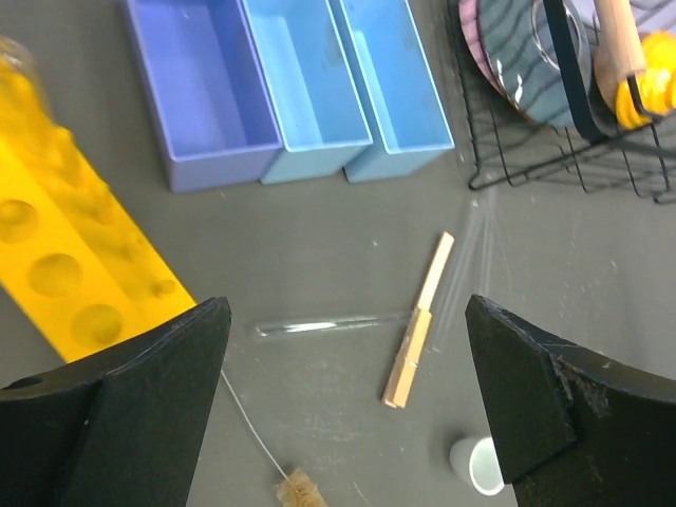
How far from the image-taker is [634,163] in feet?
2.02

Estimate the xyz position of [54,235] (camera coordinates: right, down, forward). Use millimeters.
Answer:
(-144, -10, 203)

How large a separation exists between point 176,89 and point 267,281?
0.566 feet

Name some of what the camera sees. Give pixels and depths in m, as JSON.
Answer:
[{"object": "yellow rack", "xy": [64, 263], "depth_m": 0.203}]

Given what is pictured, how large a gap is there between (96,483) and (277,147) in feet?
0.79

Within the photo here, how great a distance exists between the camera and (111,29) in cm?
32.4

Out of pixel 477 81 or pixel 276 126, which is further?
pixel 477 81

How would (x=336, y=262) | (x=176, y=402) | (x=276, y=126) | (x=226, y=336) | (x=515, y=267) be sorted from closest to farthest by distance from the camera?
(x=176, y=402) < (x=226, y=336) < (x=276, y=126) < (x=336, y=262) < (x=515, y=267)

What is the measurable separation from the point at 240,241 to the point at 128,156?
0.10m

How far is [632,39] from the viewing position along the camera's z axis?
272mm

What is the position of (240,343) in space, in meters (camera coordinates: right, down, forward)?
(-0.079, 0.069, 0.318)

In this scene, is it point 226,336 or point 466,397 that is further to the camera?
point 466,397

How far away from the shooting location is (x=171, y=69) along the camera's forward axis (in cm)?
33.4

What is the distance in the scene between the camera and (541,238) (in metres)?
0.49

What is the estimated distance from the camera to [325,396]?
339mm

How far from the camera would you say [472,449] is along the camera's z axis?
1.144 ft

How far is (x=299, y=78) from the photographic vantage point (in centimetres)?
38.7

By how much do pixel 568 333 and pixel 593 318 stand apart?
0.172 ft
